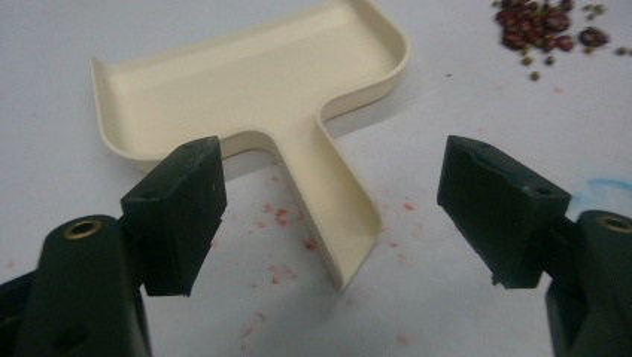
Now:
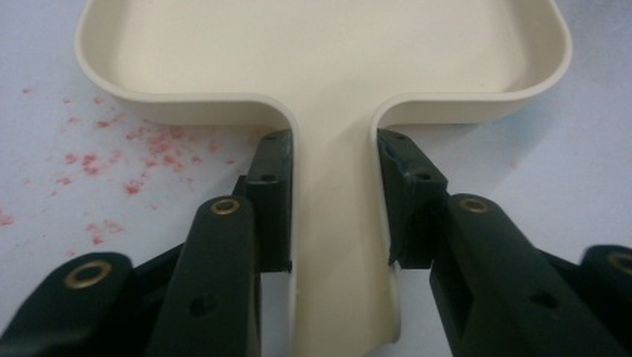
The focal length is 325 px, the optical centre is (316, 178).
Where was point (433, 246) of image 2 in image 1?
on the gripper
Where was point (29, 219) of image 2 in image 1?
[226, 247]
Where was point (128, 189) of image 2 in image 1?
[305, 245]
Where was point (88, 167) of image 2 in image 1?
[278, 218]
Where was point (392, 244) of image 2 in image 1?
on the gripper
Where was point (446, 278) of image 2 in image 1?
on the gripper
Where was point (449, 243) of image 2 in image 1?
on the gripper
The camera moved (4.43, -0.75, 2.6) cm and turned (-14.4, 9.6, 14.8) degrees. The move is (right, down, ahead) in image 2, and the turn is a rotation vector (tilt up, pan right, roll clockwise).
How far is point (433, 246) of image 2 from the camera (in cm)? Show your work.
Match in image 1: it moves with the camera, so can't triangulate
Depth ≈ 7.4 cm
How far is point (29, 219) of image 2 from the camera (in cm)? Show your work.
Match in image 1: (226, 247)
Lens distortion: small
Corrected for the turn = (226, 247) rotated by (14.4, -9.6, -14.8) degrees = (179, 195)
Disparity in x = 179 - 29 = 150 px
Pixels from centre = 179 - 316 = -137 px
Depth = (focal length · move right - pixels from centre · move ahead) / disparity = (325 · 4.43 - (-137) · 2.6) / 150 = (1439.75 - (-356.2)) / 150 = 1795.95 / 150 = 12.0 cm
